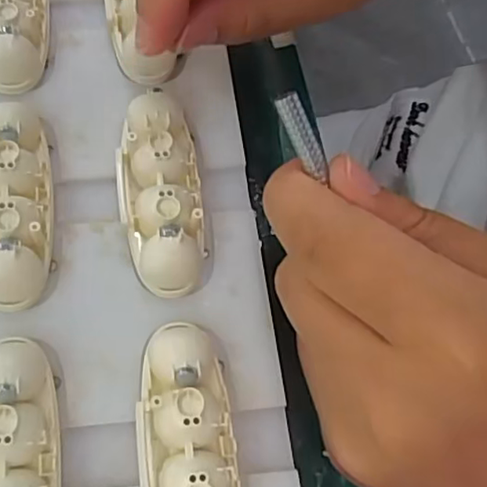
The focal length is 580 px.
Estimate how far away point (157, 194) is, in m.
0.171
